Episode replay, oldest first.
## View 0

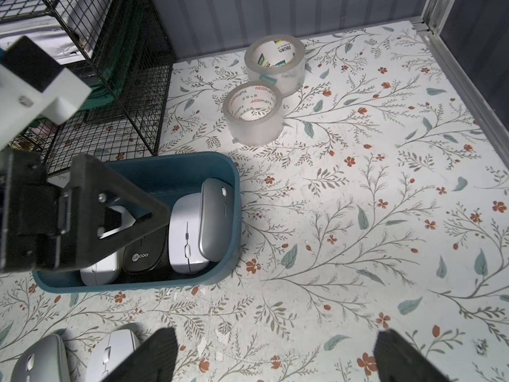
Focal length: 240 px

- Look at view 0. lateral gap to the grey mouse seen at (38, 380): Left 26.3 centimeters.
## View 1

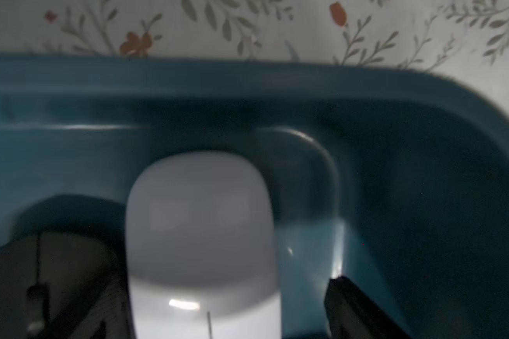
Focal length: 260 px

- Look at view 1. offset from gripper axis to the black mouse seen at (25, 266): Left 7.0 centimeters and up 1.1 centimeters.
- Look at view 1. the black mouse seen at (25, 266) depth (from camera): 9.1 centimeters.
